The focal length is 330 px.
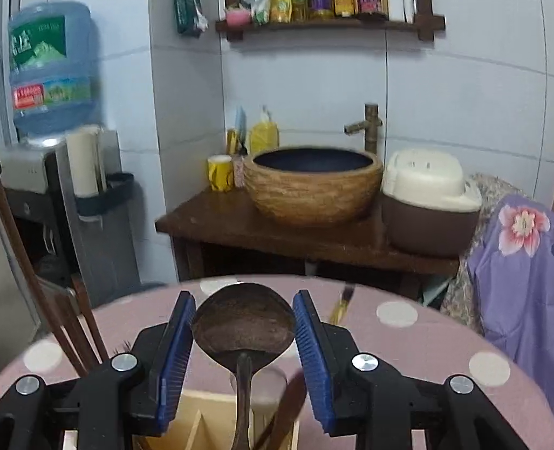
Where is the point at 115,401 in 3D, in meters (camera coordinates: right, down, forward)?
(-0.034, 0.039, 0.058)

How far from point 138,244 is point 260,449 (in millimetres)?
957

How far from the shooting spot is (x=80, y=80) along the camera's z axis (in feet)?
2.423

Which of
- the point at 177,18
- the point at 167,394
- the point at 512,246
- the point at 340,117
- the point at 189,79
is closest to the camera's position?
the point at 167,394

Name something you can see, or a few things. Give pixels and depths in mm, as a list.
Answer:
- spoon [242, 326]: 114 mm

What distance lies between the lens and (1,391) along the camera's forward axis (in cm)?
30.7

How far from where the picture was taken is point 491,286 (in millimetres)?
607

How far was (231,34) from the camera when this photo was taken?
1.030m

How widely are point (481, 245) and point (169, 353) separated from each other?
0.764 meters

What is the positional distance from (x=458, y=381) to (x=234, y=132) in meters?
1.157

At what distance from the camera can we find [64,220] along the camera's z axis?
2.469ft

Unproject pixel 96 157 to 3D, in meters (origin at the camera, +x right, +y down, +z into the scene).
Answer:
(-0.442, -0.167, 0.721)

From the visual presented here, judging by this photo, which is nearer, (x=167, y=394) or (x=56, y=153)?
(x=167, y=394)

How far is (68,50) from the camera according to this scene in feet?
2.187

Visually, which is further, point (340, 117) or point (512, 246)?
point (340, 117)

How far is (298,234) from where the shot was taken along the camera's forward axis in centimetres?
79.9

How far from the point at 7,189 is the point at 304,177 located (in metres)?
0.867

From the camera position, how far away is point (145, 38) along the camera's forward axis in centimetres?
74.5
